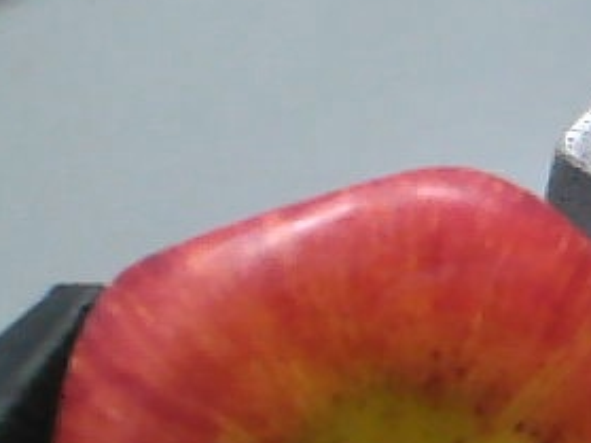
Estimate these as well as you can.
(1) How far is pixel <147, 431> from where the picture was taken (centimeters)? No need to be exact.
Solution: 9 cm
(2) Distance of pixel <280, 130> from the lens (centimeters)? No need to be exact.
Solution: 163 cm
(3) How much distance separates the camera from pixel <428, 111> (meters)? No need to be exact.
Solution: 1.65 m
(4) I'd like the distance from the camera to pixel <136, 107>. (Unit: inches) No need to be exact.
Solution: 66 in
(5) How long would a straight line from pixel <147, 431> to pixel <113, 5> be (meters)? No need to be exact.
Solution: 1.83 m
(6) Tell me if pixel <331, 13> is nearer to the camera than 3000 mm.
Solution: yes
